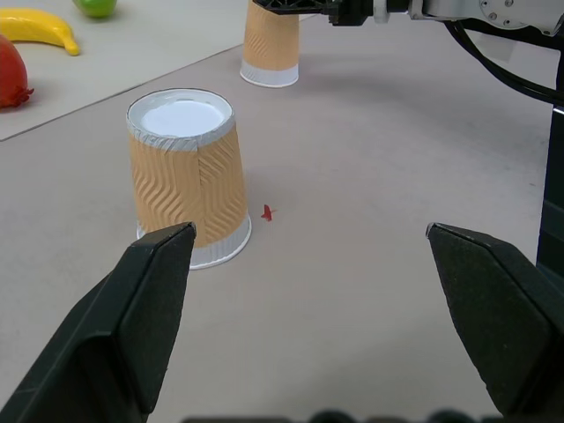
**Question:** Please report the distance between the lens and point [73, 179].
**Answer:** about 10.1 inches

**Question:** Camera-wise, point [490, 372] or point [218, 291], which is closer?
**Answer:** point [490, 372]

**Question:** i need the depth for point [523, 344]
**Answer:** about 2.5 inches

